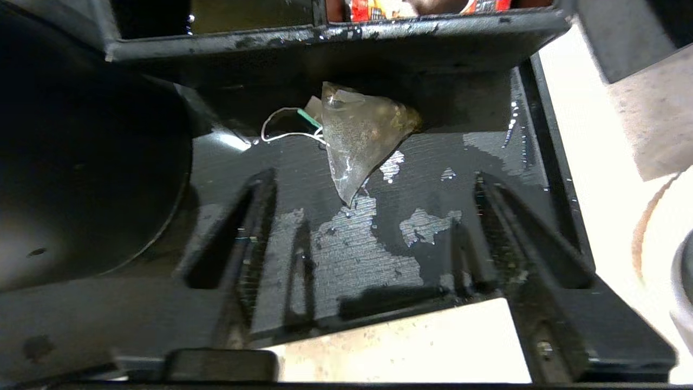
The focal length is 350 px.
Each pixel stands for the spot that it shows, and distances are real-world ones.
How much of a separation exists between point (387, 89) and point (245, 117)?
7.4 centimetres

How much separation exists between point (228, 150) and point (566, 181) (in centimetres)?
16.7

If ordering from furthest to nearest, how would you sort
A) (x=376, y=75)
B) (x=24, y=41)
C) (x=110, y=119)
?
(x=376, y=75) > (x=110, y=119) > (x=24, y=41)

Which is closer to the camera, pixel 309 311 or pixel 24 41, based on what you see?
pixel 24 41

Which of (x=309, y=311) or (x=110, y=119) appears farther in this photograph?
(x=309, y=311)

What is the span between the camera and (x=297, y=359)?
0.190m

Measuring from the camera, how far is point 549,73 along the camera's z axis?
177 mm

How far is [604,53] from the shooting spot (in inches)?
6.69

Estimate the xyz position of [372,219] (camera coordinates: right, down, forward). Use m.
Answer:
(0.012, 0.011, 0.177)

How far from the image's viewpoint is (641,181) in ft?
0.574

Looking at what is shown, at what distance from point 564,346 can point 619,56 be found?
15.6 centimetres

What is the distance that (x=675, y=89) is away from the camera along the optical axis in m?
0.176

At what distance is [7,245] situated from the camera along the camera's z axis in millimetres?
113

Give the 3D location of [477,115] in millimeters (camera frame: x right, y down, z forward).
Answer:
(63, -41, 174)

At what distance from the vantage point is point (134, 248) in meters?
0.175

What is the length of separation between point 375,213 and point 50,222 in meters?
0.131

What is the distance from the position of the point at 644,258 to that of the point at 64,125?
254 millimetres

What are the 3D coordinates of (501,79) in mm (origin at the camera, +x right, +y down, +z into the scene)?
(75, -59, 174)

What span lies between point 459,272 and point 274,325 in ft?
0.321

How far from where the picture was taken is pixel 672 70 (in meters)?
0.176

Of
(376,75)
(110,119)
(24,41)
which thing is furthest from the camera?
(376,75)

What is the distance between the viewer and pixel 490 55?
14.2 centimetres

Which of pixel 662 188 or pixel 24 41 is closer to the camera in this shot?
pixel 24 41
